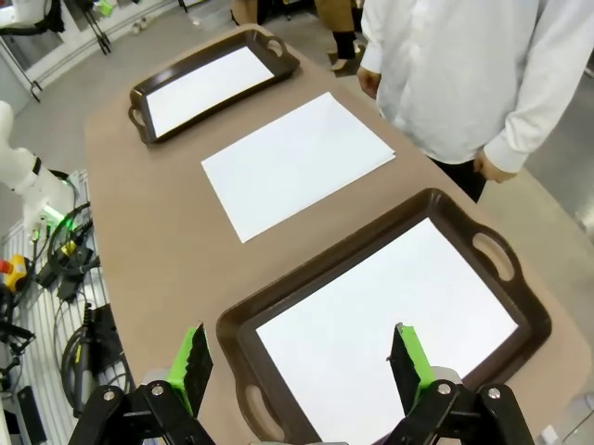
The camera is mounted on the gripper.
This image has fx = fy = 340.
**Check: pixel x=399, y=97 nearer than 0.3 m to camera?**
No

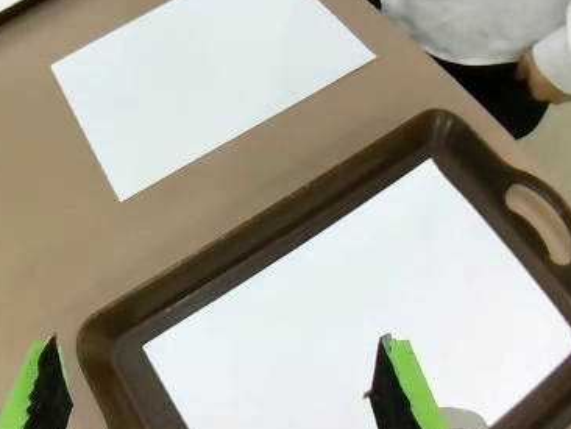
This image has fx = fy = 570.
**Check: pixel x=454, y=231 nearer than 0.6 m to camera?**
Yes

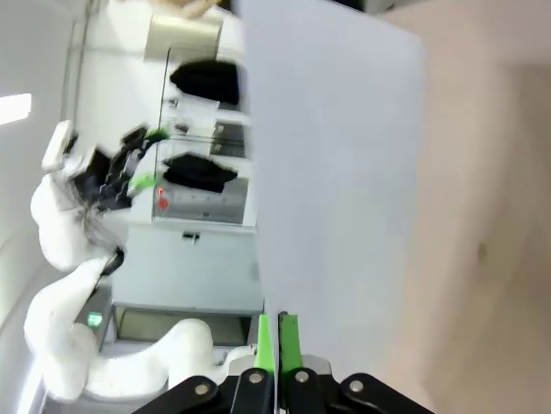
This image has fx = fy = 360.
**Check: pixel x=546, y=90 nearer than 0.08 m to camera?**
No

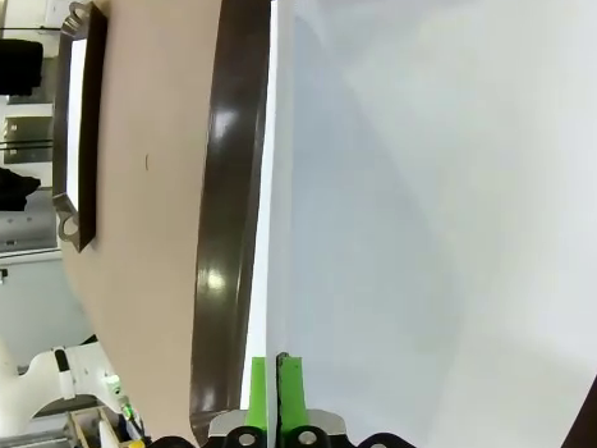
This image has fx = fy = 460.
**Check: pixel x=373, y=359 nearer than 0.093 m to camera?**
No

